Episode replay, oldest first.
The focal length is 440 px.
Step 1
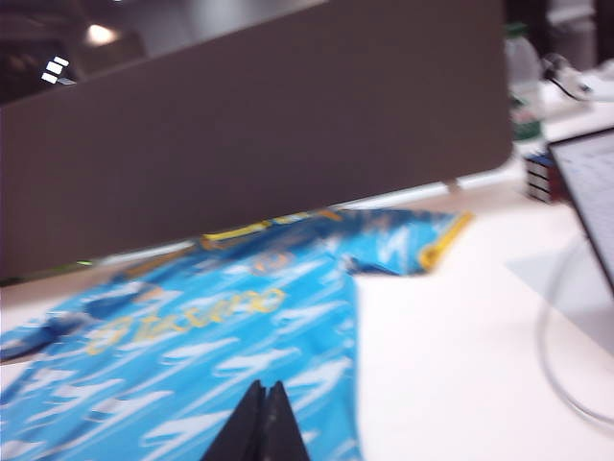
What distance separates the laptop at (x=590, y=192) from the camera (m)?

0.372 metres

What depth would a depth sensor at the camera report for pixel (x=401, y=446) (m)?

0.331 metres

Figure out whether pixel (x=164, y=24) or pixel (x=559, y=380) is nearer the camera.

pixel (x=559, y=380)

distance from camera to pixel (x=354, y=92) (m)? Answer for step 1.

0.681 metres

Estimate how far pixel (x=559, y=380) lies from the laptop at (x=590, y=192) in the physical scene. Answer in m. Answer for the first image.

0.158 metres

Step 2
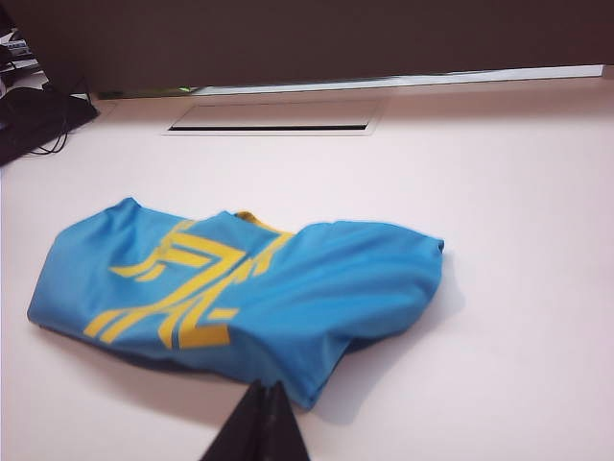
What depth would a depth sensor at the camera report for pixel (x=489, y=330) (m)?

0.358 metres

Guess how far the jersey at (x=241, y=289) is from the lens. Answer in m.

0.380 metres

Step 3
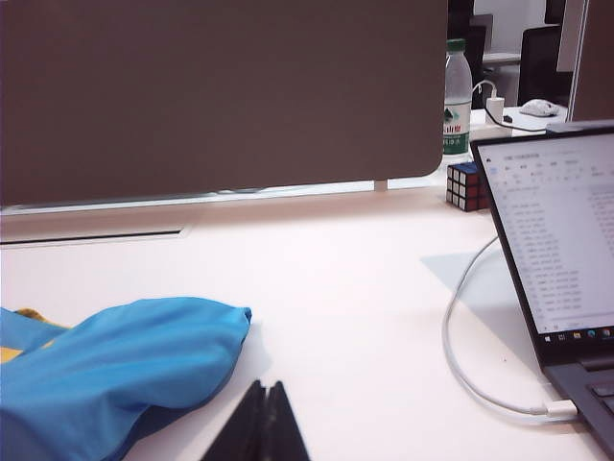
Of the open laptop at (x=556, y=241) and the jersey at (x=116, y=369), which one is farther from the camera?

the open laptop

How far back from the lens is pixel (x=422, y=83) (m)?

0.685 metres

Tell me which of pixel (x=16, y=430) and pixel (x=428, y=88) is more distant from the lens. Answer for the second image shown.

pixel (x=428, y=88)

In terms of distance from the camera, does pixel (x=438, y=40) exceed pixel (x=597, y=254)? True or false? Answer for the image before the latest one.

true

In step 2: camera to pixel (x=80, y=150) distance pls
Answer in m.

0.806 metres

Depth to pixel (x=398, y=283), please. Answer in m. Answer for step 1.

0.536 metres

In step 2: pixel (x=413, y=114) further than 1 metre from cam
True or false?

false

